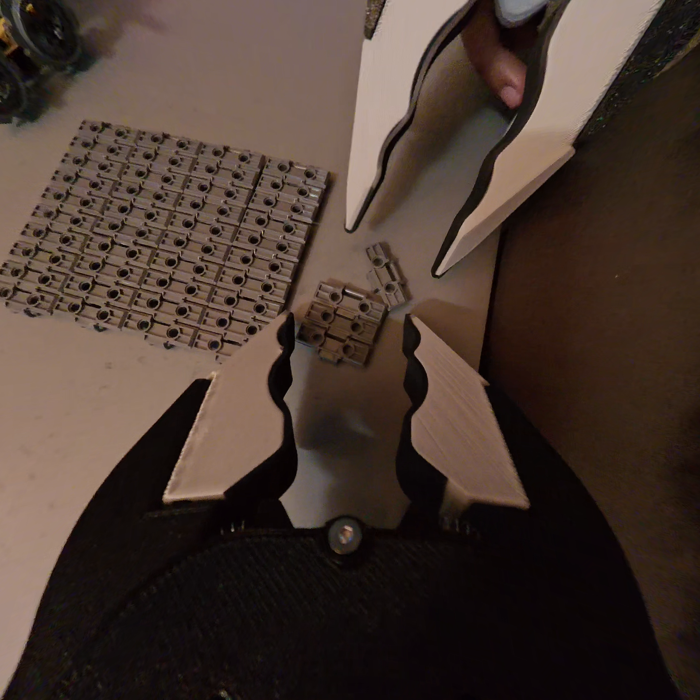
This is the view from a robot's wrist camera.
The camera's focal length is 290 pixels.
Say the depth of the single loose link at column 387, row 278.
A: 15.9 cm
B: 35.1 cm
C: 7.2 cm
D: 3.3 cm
A
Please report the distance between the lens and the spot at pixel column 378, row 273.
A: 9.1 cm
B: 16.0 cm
B
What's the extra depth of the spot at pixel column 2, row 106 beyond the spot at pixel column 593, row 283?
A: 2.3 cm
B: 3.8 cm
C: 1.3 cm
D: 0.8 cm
B
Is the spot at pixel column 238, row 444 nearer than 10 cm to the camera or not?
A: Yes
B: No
A
